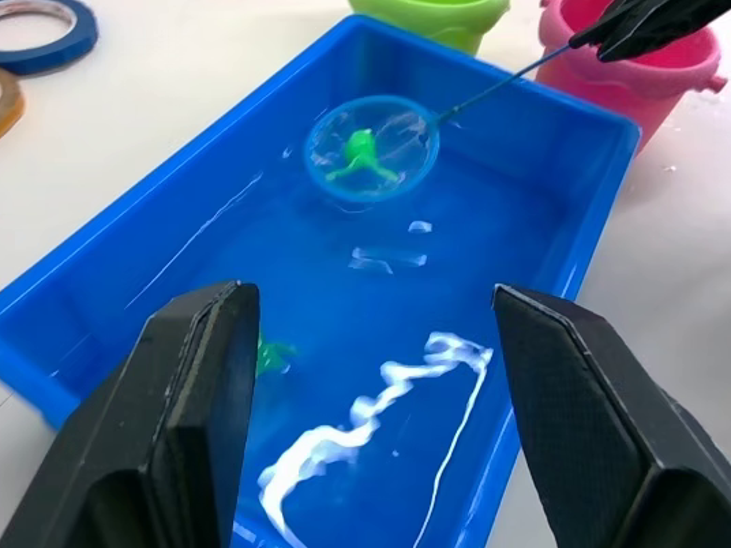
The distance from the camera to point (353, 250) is 27.8 cm.
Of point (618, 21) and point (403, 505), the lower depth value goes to point (403, 505).
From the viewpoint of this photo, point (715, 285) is 31.2 cm away.
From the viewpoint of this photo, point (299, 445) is 21.2 cm away.
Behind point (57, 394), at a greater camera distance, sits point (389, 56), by 15.9 cm.
